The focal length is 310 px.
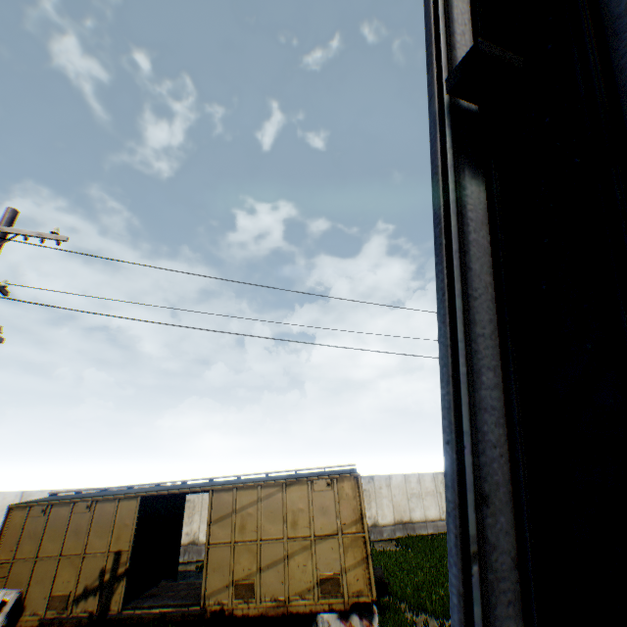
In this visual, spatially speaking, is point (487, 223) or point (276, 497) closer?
point (487, 223)

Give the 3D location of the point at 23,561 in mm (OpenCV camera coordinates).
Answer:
(-9816, 8392, 10594)

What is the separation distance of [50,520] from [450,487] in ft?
50.2

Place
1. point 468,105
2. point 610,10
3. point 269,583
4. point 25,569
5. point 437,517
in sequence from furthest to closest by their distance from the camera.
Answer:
point 437,517 → point 25,569 → point 269,583 → point 468,105 → point 610,10

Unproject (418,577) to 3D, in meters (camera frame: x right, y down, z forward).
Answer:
(4.12, 10.32, 12.26)

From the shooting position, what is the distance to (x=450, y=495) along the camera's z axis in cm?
150

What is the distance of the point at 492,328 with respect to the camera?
1643 millimetres

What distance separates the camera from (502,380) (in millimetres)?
1593

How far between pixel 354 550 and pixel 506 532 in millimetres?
10147

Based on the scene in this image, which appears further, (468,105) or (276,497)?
(276,497)

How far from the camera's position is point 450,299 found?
1.65 metres

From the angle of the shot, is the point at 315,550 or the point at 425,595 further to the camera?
the point at 425,595

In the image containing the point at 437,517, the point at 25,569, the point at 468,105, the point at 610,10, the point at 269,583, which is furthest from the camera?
the point at 437,517

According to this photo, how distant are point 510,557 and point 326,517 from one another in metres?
10.1

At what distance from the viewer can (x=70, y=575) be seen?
33.5ft

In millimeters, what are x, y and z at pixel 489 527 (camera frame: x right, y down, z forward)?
(789, 961, 1407)

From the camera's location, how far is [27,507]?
37.5 feet

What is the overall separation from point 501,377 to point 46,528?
15.7 m

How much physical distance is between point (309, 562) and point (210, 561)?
315 cm

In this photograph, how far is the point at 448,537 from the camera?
1.49 m

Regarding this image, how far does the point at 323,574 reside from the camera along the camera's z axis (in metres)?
9.28

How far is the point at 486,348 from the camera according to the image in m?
1.60

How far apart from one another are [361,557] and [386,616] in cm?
242
